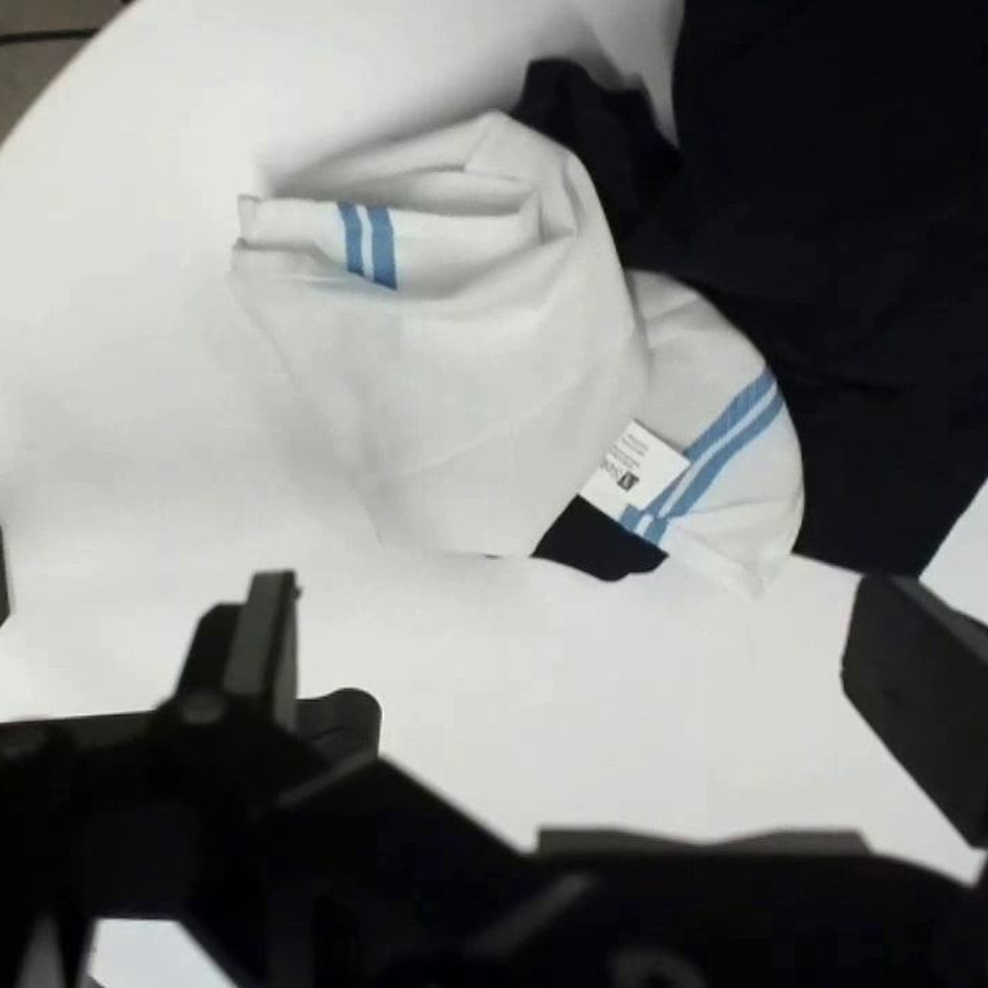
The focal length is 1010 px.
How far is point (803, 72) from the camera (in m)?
0.39
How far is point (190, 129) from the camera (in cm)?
49.6
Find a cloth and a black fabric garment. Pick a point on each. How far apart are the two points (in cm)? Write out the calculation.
Cloth: pixel (428, 286), depth ~ 45.8 cm
Black fabric garment: pixel (947, 201), depth ~ 38.7 cm
Offset across the image ~ 19.7 cm
Depth offset = 45.8 - 38.7 = 7.1 cm
Distance = sqrt(offset across the image**2 + depth offset**2) = sqrt(19.7**2 + 7.1**2) = 20.9 cm
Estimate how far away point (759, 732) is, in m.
0.63
